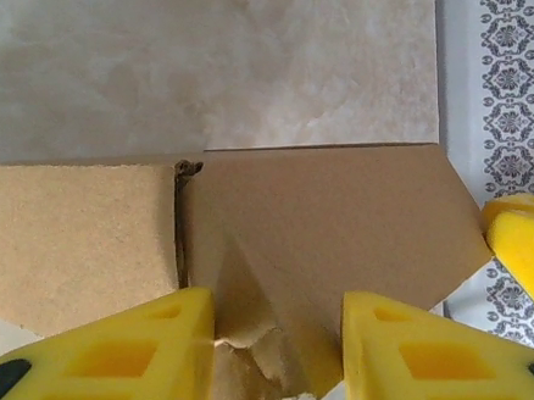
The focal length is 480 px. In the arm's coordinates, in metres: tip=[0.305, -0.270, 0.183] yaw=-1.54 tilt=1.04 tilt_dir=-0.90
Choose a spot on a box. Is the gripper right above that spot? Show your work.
Box: at (53, 246)
Spot straight below the gripper: (277, 313)
Error right in the picture: about -0.006 m
Error up in the picture: about 0.007 m
Picture right, in the arm's axes = (cos(yaw), sin(yaw)) = (cos(-1.54), sin(-1.54)) = (0.031, -1.000)
Picture up, in the arm's axes = (-sin(yaw), cos(yaw)) = (1.000, 0.031)
Move = error right * picture right + error up * picture up = -0.006 * (0.031, -1.000) + 0.007 * (1.000, 0.031) = (0.007, 0.006) m
Goal = tip + move = (0.305, -0.270) + (0.007, 0.006) = (0.312, -0.264) m
Length of the move = sqrt(0.007^2 + 0.006^2) = 0.009 m
Lined up (within 0.02 m)? 0.009 < 0.02, so yes
